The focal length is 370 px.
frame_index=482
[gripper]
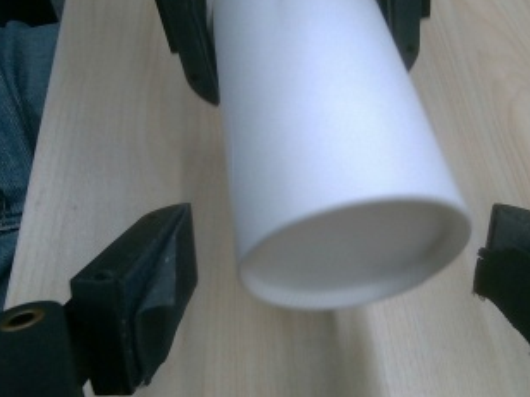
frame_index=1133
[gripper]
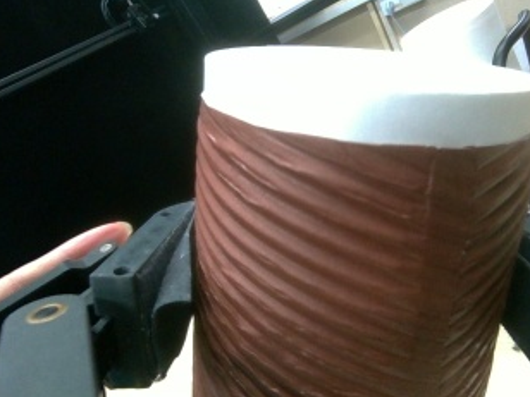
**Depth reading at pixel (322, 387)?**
6.2cm

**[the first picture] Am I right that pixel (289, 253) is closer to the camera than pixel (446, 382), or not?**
yes

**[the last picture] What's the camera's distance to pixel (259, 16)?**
131.1cm

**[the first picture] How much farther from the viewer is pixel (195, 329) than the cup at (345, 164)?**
7.1cm

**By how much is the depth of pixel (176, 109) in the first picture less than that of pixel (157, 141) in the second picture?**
119.5cm

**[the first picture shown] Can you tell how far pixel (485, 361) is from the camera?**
14.1cm

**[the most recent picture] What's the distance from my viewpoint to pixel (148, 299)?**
7.0cm

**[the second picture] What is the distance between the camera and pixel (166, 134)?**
140.6cm

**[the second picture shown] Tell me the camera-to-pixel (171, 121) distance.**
141.7cm

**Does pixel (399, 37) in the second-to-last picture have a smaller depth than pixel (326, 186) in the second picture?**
no

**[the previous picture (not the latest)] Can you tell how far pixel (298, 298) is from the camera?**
9.8cm

